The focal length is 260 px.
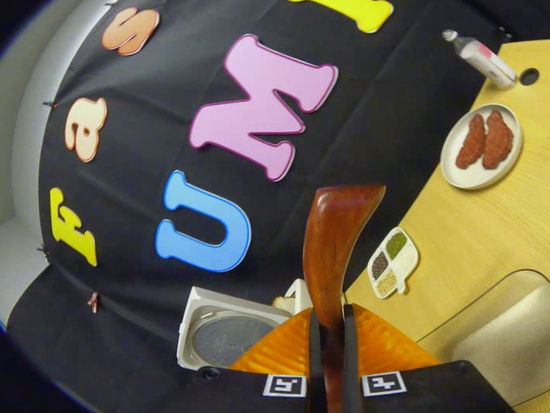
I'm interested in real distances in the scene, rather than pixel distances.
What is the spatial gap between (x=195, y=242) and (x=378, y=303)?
0.564 meters

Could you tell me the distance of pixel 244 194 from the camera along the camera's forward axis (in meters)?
0.715

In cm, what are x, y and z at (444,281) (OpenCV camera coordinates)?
(30.1, 16.5, 36.2)

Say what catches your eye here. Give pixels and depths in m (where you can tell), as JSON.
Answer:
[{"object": "round plate", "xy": [481, 146], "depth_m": 0.355}, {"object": "bottle", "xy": [481, 59], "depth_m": 0.270}, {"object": "beige mat", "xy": [520, 339]}, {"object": "wooden spoon", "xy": [333, 245], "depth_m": 0.098}]

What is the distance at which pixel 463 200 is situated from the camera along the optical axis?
39.0cm

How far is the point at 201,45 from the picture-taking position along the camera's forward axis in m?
0.560

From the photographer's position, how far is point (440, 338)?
0.989ft

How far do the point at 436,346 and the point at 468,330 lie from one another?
73mm

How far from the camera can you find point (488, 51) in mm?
254

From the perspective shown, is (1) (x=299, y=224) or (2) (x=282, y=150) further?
(1) (x=299, y=224)

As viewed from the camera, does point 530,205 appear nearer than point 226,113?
Yes

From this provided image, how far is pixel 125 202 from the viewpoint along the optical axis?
2.371 feet

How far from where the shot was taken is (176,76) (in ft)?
1.972

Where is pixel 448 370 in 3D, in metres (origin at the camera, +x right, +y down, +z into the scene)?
(0.054, 0.066, 0.052)

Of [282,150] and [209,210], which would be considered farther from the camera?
[209,210]

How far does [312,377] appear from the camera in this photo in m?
0.072

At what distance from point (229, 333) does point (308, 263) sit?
408 millimetres

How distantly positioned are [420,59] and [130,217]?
1036 millimetres
